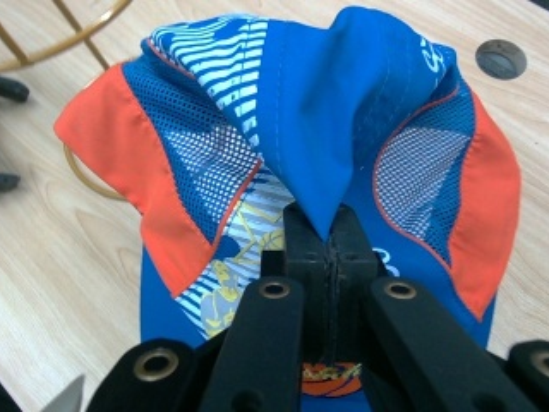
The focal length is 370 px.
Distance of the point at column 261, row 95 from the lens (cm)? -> 9.5 centimetres
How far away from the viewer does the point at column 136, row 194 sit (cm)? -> 14.4 centimetres
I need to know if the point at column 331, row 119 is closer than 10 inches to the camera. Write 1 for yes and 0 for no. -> 1
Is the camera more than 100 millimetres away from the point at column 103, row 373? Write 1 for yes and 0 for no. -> 1
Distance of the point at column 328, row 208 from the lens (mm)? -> 94 millimetres
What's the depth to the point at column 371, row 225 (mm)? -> 126 millimetres
